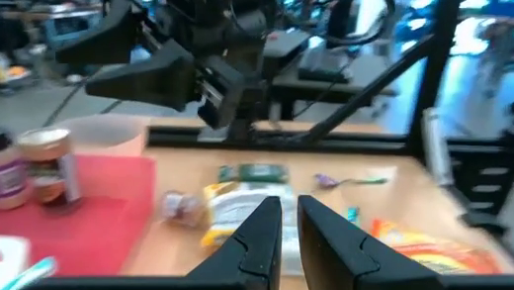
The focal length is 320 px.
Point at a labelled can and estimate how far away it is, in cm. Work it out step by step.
Pixel: (45, 142)
Edge pixels: (42, 129), (56, 208)
Size in the image = √((56 − 42)² + (208 − 129)²) = 80 px
Physical size ≈ 10.8 cm
Distance from the camera = focal length × physical size / size in the image = 320 × 10.8 / 80 = 43.2 cm
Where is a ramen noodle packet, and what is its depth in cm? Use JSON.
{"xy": [449, 256], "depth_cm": 34.6}
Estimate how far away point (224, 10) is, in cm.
27.5
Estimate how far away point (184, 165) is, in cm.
59.1
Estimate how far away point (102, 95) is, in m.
0.238
